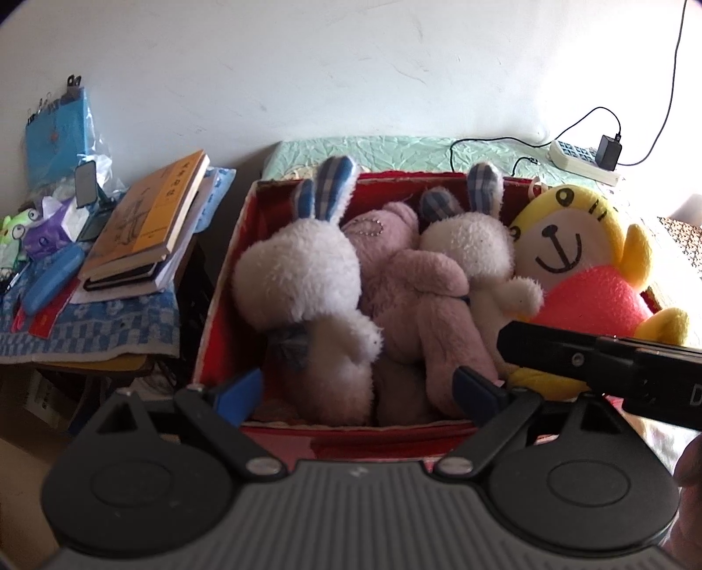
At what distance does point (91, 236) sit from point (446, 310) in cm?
61.9

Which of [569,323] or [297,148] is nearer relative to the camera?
[569,323]

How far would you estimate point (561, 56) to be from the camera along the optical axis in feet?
1.440

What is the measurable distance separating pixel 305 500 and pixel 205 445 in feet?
0.110

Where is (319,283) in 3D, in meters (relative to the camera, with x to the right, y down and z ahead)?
(-0.020, -0.004, 0.158)

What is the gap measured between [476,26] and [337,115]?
1.066 feet

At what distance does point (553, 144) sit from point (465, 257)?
571 millimetres

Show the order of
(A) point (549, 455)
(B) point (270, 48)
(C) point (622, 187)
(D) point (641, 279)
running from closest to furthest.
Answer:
(A) point (549, 455) < (D) point (641, 279) < (B) point (270, 48) < (C) point (622, 187)

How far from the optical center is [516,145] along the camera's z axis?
0.588m

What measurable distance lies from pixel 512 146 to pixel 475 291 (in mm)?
547

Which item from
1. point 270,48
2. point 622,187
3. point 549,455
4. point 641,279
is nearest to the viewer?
point 549,455

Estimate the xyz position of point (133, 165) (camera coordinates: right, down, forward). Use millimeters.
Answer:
(-520, -285, 569)

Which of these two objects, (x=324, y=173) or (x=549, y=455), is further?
(x=324, y=173)

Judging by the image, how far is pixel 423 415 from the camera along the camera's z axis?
17.5 centimetres

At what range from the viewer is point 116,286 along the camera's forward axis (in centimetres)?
34.5

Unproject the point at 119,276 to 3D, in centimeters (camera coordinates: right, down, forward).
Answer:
(-31.8, -1.9, 34.2)

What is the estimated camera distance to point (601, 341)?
0.089 meters

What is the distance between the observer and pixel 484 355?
168mm

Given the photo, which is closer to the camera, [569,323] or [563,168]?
[569,323]

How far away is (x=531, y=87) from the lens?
506 millimetres

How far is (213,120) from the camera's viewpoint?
1.758 feet

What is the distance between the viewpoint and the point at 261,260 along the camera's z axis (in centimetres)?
16.3

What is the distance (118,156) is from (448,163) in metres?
0.708
